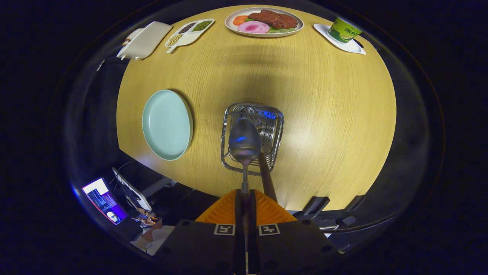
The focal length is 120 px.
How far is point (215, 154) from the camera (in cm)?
29.1
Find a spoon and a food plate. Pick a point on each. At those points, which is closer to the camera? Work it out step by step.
Spoon: at (244, 144), depth ≈ 14.5 cm
Food plate: at (166, 114), depth ≈ 28.7 cm
Compare the depths: 14.5 < 28.7
Closer: spoon
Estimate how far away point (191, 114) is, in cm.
27.7
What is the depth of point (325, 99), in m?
0.202
